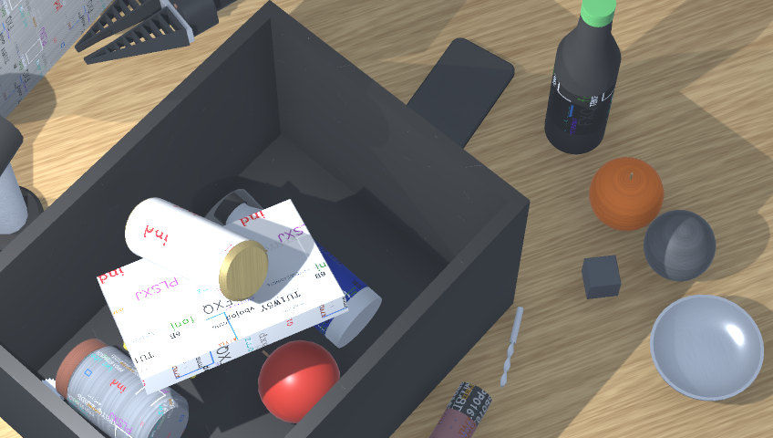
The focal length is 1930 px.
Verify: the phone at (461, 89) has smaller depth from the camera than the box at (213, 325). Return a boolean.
false
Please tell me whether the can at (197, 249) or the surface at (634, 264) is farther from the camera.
the surface at (634, 264)
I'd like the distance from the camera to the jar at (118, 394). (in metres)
1.67 m
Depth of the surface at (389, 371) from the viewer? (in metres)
1.61 m
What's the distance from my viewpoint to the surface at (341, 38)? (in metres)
1.95 m
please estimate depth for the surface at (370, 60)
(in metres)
1.94 m
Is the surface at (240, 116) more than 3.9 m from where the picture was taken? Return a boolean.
false
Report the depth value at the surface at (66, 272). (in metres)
1.70 m
